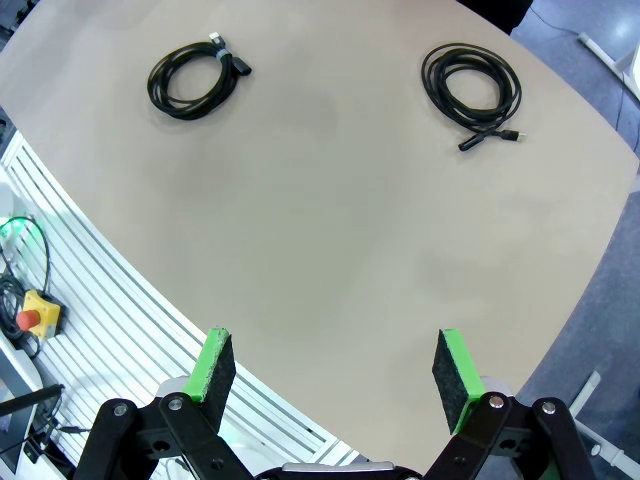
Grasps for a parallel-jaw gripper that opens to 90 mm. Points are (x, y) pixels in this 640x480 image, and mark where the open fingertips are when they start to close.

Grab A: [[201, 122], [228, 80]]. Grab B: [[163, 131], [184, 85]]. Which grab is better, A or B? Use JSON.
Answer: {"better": "B", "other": "finger_hits_object"}

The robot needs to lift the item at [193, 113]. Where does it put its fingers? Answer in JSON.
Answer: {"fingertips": [[154, 114], [182, 90]]}

